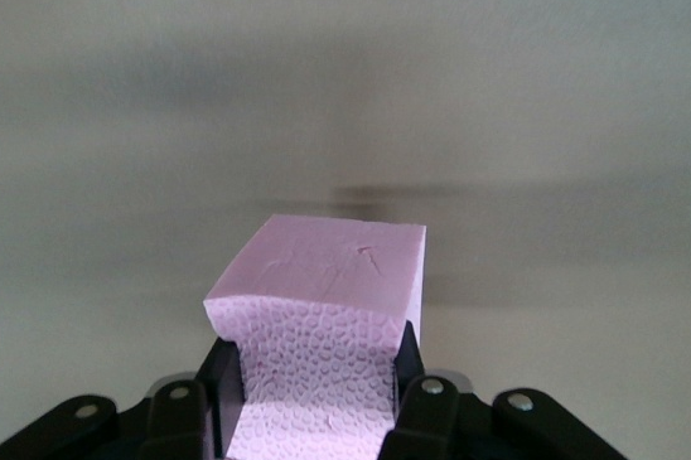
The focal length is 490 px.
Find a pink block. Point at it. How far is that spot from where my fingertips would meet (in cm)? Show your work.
Where the fingertips would meet: at (317, 344), depth: about 16.4 cm
Pink block: at (317, 298), depth: about 13.3 cm
Forward = object depth - fingertip depth = 13.3 - 16.4 = -3.1 cm
Right of the fingertips: about 0.2 cm
Down from the fingertips: about -2.4 cm
Straight-line distance = sqrt(forward^2 + right^2 + down^2) = sqrt((-3.1)^2 + 0.2^2 + (-2.4)^2) = 3.9 cm
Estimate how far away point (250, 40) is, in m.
0.205
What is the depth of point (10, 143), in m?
0.236
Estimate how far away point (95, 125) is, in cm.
22.7
